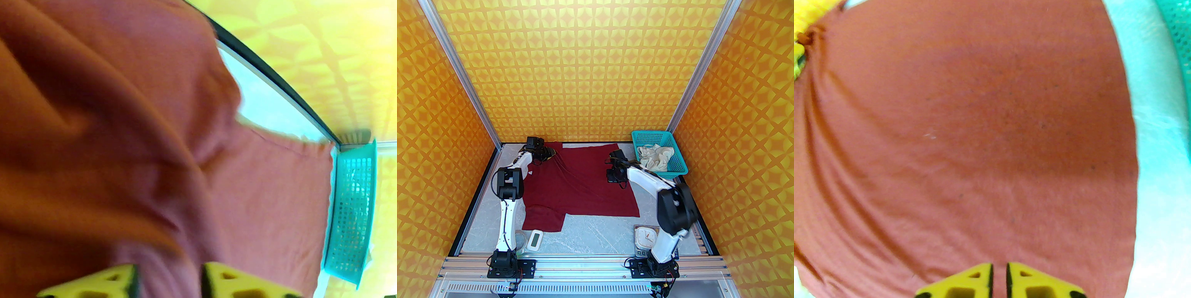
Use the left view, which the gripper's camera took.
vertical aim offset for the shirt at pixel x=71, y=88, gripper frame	up by 5.8 cm
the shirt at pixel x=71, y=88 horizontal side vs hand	left
